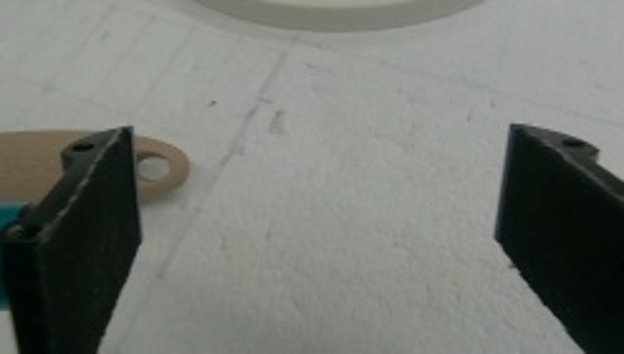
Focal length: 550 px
the point at x=122, y=160 depth from viewpoint (millimetres): 92
Euclidean the point at x=223, y=195–the point at x=11, y=137 (millimetres): 70
the point at x=11, y=137 depth value (millimetres): 164
the point at x=157, y=342 range from camera (millimetres): 149
camera-to-point at x=514, y=259 distance (millimetres): 111
est. distance the point at x=589, y=322 to the point at x=514, y=259 (millimetres): 25
